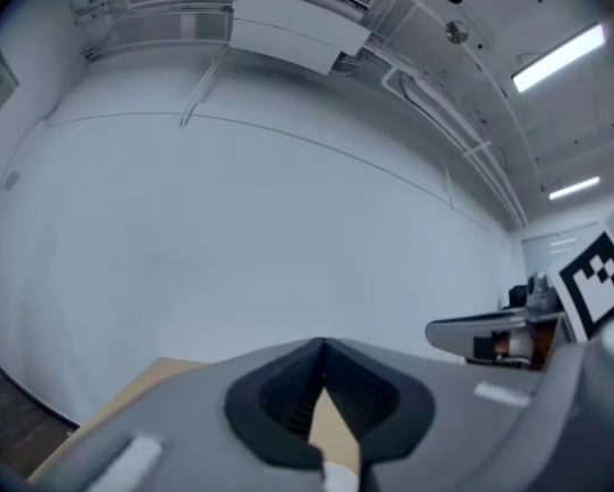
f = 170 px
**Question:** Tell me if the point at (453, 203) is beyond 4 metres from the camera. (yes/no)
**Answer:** No

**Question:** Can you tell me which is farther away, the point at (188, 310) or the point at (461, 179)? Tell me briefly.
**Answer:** The point at (461, 179) is more distant.

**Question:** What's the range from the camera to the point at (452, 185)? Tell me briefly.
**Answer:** Its depth is about 1.70 metres.

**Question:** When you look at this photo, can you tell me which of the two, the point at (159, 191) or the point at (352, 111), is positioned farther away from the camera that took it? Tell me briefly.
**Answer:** The point at (352, 111), I'd say.

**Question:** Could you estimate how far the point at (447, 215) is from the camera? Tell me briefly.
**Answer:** The depth is 1.52 metres.

